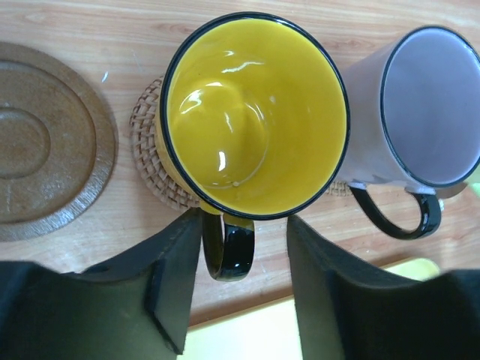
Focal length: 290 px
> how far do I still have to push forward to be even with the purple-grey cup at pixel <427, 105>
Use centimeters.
9.0 centimeters from the fingertips.
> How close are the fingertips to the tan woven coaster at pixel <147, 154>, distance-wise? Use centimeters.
8.3 centimeters, roughly.
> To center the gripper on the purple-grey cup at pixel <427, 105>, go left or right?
Hmm, right.
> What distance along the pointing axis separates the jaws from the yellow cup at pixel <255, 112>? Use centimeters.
About 8.4 centimeters, forward only.
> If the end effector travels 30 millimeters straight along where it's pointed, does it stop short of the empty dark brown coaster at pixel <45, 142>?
Yes.
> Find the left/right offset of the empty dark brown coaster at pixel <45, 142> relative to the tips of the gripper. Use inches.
I'd say 4.6 inches to the left.
